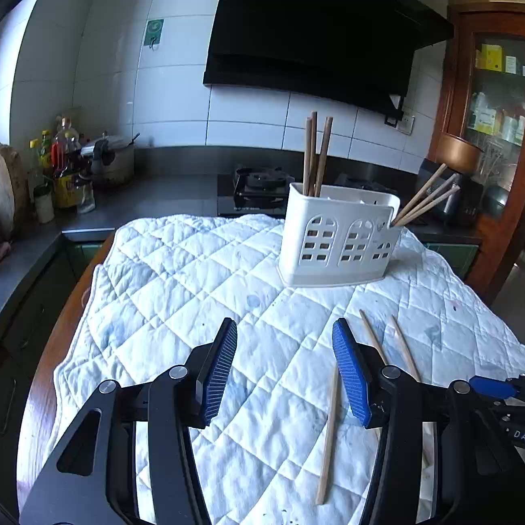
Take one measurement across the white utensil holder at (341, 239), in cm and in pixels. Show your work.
Actual span ≈ 15.7 cm
Opposite edges: (334, 285), (347, 187)
Span in pixels = √((347 - 334)² + (285 - 187)²) = 99 px
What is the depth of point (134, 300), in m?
0.298
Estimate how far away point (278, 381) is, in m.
0.237
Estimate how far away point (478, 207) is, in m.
0.832
